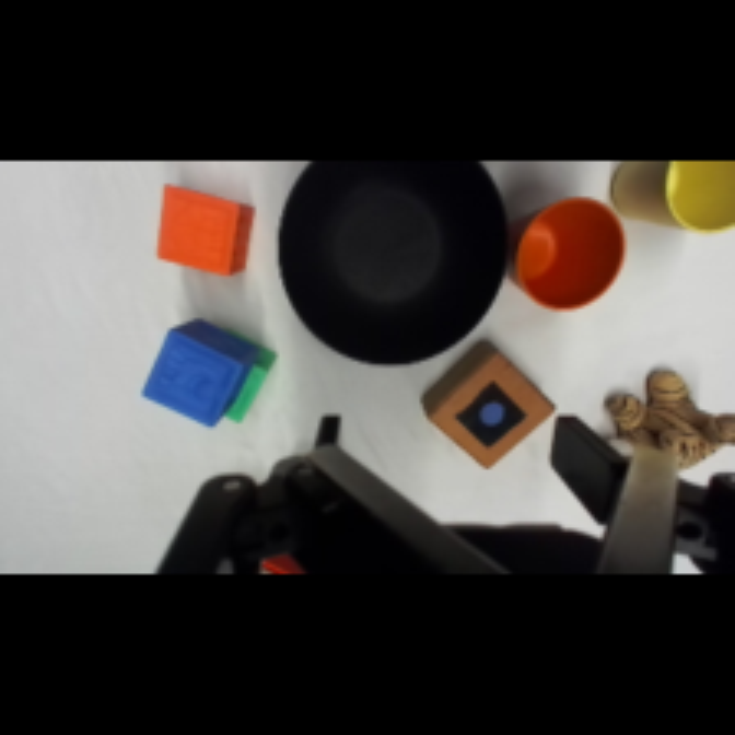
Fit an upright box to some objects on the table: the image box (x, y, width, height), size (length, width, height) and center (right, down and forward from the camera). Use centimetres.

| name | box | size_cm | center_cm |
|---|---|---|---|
| orange block | [158, 187, 98, 89] | [6.0, 5.6, 5.5] | [-12.7, -11.0, 32.7] |
| black bowl | [279, 161, 230, 203] | [17.2, 16.0, 5.7] | [2.0, -9.0, 33.7] |
| brown wooden block | [423, 341, 132, 128] | [9.4, 9.0, 4.0] | [11.3, 3.4, 38.8] |

